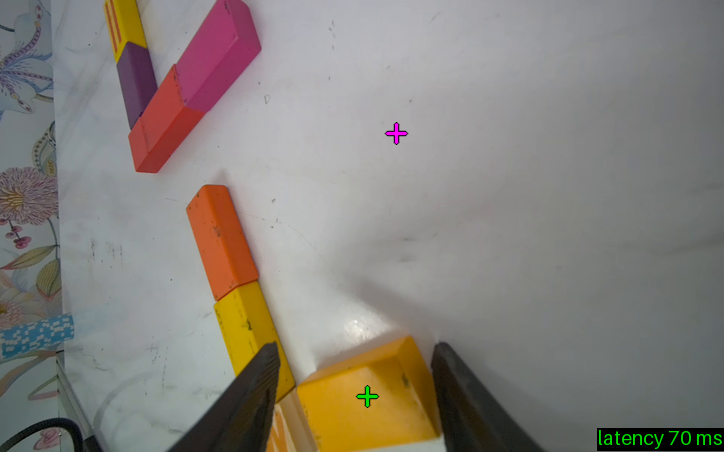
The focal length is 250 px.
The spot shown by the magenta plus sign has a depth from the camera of 0.10m.
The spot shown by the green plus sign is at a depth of 0.10m.
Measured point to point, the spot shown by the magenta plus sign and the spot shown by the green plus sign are 0.10m apart.
